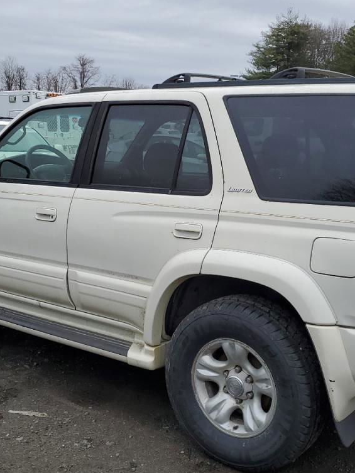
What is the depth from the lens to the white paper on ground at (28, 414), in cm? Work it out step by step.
Edge pixels: (7, 411), (48, 415)
Physical size parallel to the image plane ≈ 23.9 cm
Apparent size = √((48 − 7)² + (415 − 411)²) = 41 px
Focal length ≈ 650 px
Distance from the camera = focal length × physical size ÷ apparent size = 650 × 23.9 ÷ 41 = 378.9 cm
